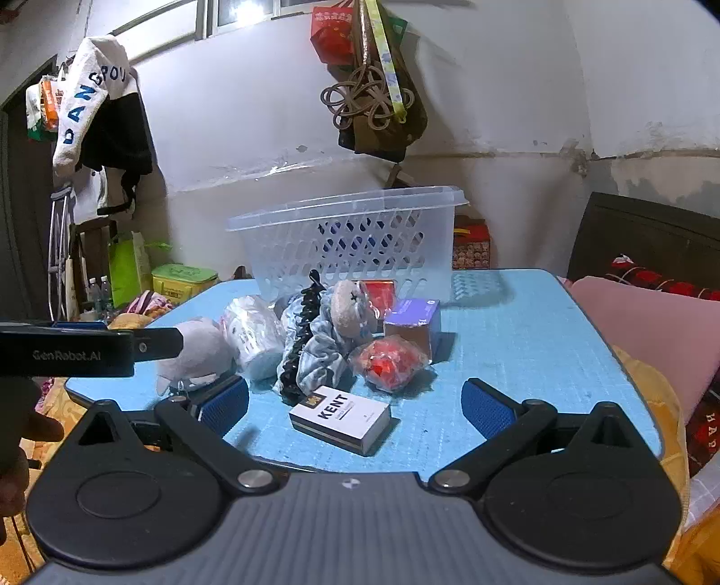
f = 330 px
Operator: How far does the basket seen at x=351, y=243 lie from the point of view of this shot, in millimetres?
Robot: 335 millimetres, roughly.
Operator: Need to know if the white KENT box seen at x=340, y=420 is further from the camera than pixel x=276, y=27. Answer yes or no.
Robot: No
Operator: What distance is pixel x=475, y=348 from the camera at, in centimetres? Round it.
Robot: It's about 27 centimetres away.
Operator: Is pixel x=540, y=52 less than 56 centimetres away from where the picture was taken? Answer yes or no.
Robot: No
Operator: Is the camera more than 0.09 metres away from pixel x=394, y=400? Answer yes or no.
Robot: Yes
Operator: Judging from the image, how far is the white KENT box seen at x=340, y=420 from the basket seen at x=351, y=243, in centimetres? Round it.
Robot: Approximately 20 centimetres.
